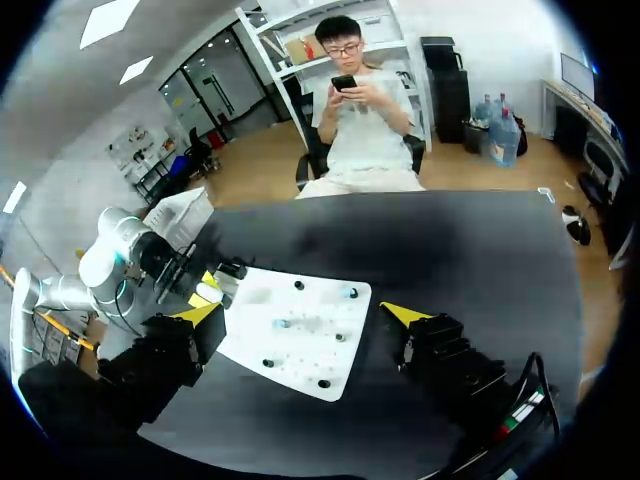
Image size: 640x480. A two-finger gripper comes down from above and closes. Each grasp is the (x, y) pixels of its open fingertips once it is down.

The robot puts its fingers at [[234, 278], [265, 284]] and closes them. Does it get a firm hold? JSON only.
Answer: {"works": false, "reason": "finger_hits_object"}

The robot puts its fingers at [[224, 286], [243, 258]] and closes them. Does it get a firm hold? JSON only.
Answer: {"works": false, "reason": "blocked"}

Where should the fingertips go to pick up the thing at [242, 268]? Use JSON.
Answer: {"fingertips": [[240, 260], [247, 284]]}

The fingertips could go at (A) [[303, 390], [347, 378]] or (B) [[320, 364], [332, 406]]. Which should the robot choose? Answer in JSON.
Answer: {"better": "A", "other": "slips"}

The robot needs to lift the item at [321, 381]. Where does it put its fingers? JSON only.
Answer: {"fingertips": [[317, 394], [331, 373]]}

